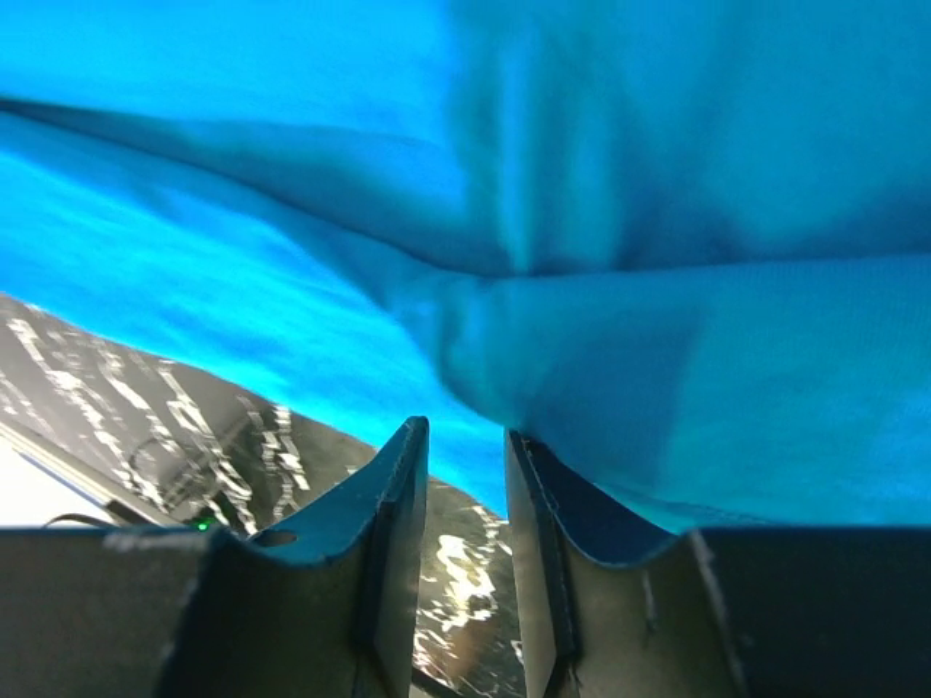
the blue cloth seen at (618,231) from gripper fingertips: 0.067 meters
